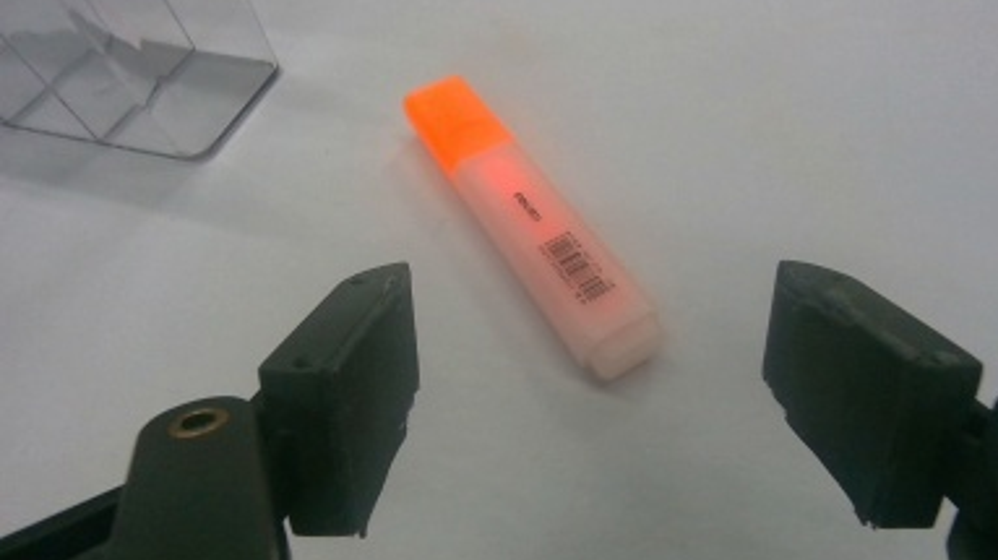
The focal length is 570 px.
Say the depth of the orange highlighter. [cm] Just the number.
16
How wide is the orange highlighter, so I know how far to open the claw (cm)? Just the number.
2
